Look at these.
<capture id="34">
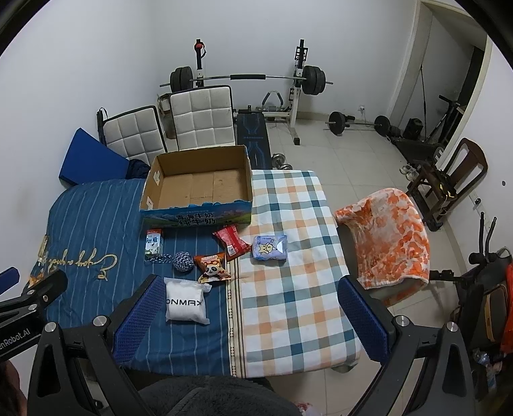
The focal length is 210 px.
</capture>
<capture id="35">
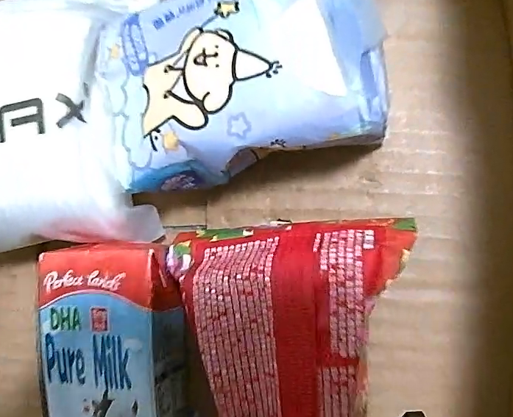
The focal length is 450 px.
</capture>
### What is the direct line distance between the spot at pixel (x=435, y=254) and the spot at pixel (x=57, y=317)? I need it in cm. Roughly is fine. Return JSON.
{"answer_cm": 12}

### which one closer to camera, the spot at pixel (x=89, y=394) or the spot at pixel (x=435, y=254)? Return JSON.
{"answer": "spot at pixel (x=89, y=394)"}

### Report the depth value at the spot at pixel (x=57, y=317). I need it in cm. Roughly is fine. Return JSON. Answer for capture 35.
{"answer_cm": 12}

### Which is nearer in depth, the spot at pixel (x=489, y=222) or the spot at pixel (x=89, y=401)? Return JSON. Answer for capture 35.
{"answer": "spot at pixel (x=89, y=401)"}

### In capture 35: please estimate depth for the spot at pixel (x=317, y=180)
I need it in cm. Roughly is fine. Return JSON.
{"answer_cm": 15}

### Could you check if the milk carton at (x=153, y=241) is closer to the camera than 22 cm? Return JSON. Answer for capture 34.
{"answer": false}

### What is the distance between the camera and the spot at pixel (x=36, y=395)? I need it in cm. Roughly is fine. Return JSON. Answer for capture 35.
{"answer_cm": 15}

